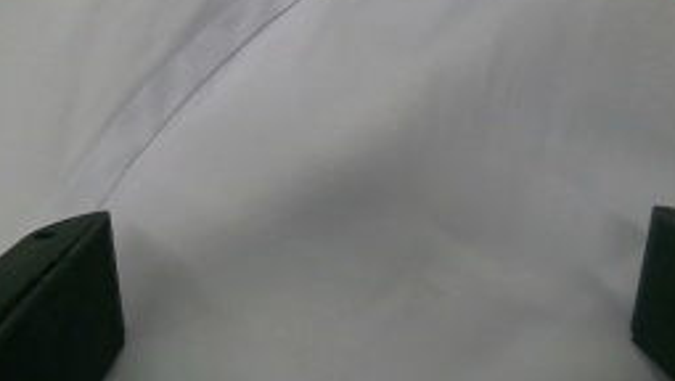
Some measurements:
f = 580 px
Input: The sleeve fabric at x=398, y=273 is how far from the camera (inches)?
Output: The camera sees the sleeve fabric at x=398, y=273 at a depth of 4.1 inches.
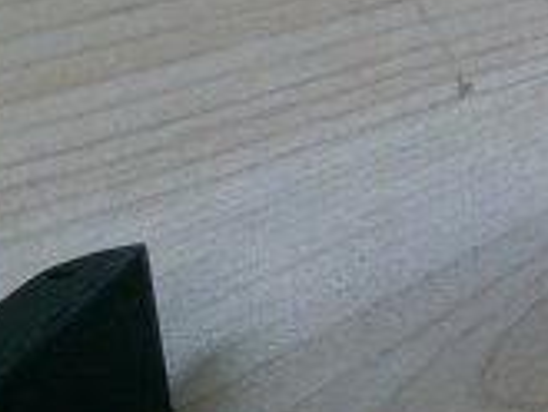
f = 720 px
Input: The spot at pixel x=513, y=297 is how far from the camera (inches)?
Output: The camera sees the spot at pixel x=513, y=297 at a depth of 3.8 inches.
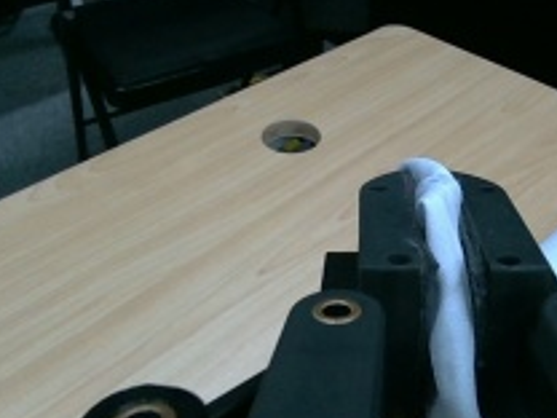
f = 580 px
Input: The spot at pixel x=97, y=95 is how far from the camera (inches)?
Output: The camera sees the spot at pixel x=97, y=95 at a depth of 42.4 inches.
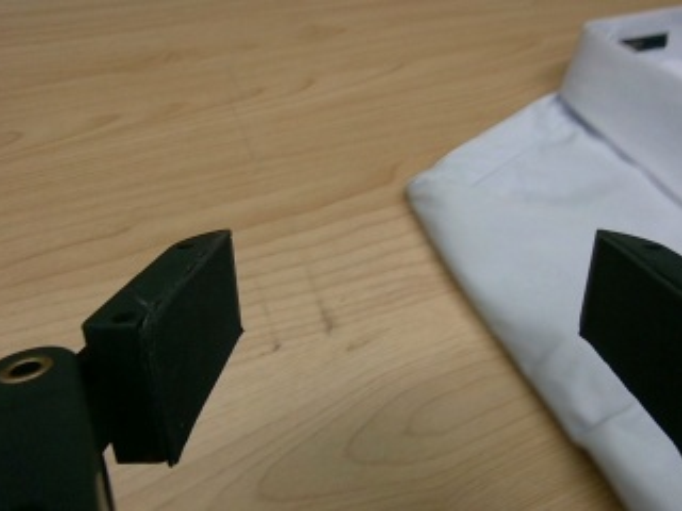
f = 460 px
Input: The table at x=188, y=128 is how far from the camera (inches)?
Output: The camera sees the table at x=188, y=128 at a depth of 10.3 inches.
